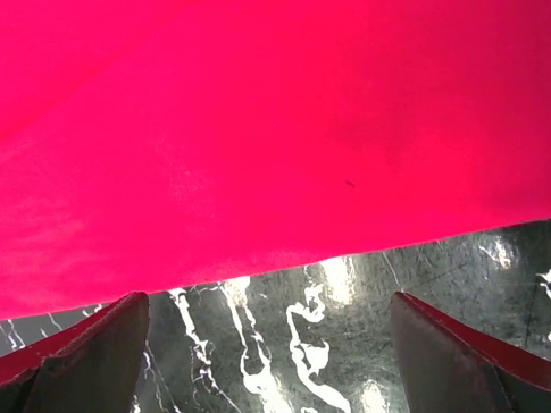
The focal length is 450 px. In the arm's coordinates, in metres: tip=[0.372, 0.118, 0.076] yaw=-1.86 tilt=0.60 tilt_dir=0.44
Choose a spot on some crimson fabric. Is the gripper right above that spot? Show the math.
Crimson fabric: pixel (123, 132)
Where the gripper would land: (324, 237)
Gap right in the picture ≈ -0.104 m
Gap up in the picture ≈ 0.040 m
Picture right, in the arm's axes = (cos(yaw), sin(yaw)) = (cos(-1.86), sin(-1.86)) = (-0.285, -0.958)
Picture up, in the arm's axes = (-sin(yaw), cos(yaw)) = (0.958, -0.285)
Move = gap right × picture right + gap up × picture up = -0.104 × (-0.285, -0.958) + 0.040 × (0.958, -0.285) = (0.068, 0.088) m
New position = tip + move = (0.372, 0.118) + (0.068, 0.088) = (0.440, 0.206) m
Distance to move = √(0.068² + 0.088²) = 0.111 m
Lined up (within 0.02 m)? 0.111 ≥ 0.02, so no
